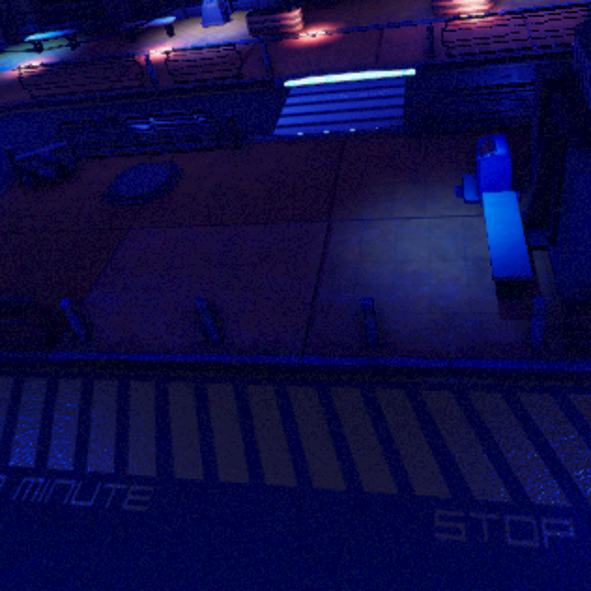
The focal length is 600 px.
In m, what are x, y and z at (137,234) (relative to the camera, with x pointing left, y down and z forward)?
(3.80, -1.54, 14.31)

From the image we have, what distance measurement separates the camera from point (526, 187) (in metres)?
12.9

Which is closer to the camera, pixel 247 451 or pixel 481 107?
pixel 247 451

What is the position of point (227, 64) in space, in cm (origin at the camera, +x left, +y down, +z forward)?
(256, -870, 2135)

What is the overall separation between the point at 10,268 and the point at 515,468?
458 inches

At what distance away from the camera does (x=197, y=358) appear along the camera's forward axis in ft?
36.5

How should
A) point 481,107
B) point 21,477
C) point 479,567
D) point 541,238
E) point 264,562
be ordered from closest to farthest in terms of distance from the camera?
1. point 479,567
2. point 264,562
3. point 21,477
4. point 541,238
5. point 481,107

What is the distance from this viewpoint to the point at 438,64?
60.1 ft

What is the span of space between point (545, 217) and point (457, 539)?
6.29 metres

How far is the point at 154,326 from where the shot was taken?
11.9 metres

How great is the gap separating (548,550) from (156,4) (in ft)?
88.2

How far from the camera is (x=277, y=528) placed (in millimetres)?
8884

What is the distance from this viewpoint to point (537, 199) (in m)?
11.3

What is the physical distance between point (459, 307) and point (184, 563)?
598cm

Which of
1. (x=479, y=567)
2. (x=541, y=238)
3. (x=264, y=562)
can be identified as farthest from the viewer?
(x=541, y=238)

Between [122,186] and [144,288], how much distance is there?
4.45 m

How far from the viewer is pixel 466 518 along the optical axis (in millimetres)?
8502

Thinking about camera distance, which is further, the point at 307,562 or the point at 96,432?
the point at 96,432

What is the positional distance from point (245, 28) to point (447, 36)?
8829 mm

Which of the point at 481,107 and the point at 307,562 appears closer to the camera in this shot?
the point at 307,562

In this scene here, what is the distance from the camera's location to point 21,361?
12072mm

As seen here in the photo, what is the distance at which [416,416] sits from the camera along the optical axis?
972 cm

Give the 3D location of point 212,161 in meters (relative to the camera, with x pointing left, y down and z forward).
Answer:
(2.32, -3.78, 16.24)
